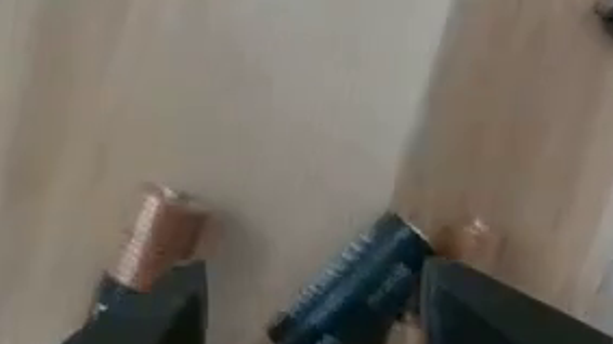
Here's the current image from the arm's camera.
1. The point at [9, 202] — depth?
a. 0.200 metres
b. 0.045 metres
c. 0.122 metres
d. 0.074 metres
c
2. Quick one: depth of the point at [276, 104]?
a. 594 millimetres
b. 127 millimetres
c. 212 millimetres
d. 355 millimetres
b
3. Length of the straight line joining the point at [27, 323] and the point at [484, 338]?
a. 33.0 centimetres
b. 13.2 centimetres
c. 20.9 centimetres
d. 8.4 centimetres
d
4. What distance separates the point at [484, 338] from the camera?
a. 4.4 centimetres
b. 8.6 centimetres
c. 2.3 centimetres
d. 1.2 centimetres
b
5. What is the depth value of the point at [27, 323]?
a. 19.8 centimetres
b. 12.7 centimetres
b
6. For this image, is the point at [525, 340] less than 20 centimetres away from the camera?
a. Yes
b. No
a
